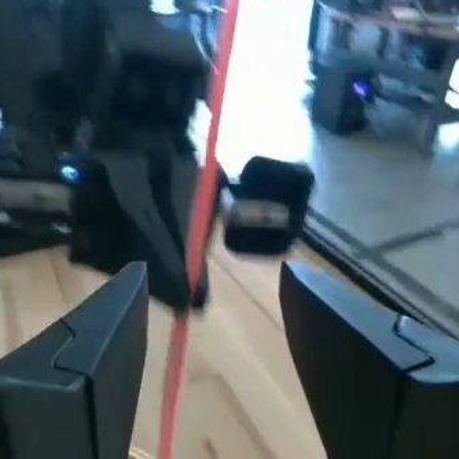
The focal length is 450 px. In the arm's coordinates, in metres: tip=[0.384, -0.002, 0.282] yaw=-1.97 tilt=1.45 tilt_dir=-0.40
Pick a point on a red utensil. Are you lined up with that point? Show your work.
Red utensil: at (198, 239)
Where the gripper would land if lowered straight down: below the image
Gap right in the image: about -0.005 m
Gap up in the image: about 0.054 m
Image right, in the arm's axes = (cos(yaw), sin(yaw)) = (cos(-1.97), sin(-1.97)) = (-0.389, -0.921)
Image up, in the arm's axes = (-sin(yaw), cos(yaw)) = (0.921, -0.389)
Move = gap right * image right + gap up * image up = -0.005 * (-0.389, -0.921) + 0.054 * (0.921, -0.389) = (0.052, -0.016) m
Goal = tip + move = (0.384, -0.002) + (0.052, -0.016) = (0.436, -0.018) m
Distance to move = sqrt(0.052^2 + (-0.016)^2) = 0.054 m
Lined up (within 0.02 m)? 0.054 >= 0.02, so no
